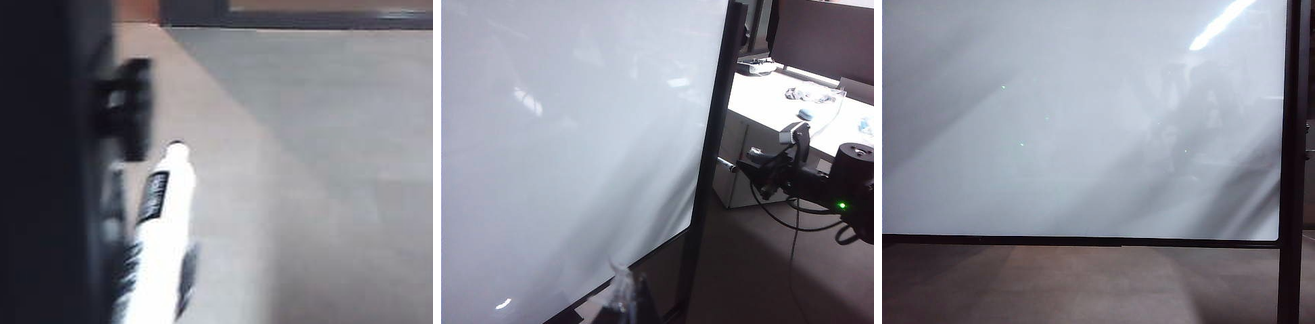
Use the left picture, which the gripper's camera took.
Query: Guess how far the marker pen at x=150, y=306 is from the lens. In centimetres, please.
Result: ~16.2 cm
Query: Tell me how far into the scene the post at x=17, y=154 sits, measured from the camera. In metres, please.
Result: ~0.143 m
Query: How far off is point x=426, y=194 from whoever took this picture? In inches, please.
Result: ~71.2 in
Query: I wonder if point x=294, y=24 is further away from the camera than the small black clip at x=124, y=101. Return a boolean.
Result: true
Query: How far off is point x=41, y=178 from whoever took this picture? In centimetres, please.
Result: ~14.5 cm
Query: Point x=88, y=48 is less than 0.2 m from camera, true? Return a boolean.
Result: true
